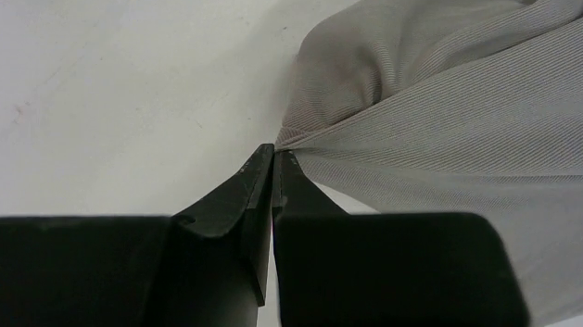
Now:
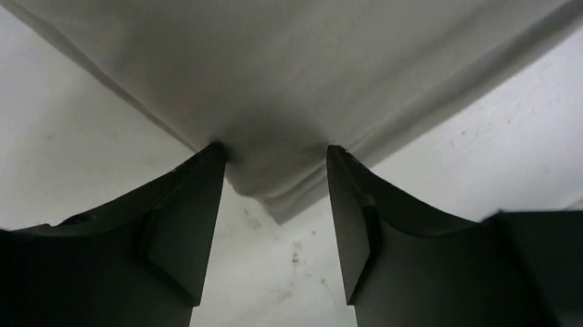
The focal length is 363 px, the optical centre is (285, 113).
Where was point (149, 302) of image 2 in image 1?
on the gripper
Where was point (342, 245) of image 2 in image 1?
on the gripper
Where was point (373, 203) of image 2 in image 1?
on the gripper
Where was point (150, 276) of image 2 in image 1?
on the gripper
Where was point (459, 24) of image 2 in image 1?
out of view
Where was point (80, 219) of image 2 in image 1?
on the gripper
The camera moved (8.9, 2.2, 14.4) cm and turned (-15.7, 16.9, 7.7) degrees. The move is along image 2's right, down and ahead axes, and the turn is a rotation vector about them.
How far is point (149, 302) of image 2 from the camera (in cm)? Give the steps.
Match in image 1: it moves with the camera, so can't triangulate
Estimated depth ≈ 7.5 cm
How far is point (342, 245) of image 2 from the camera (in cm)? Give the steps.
Match in image 1: it moves with the camera, so can't triangulate
Estimated depth ≈ 11.6 cm
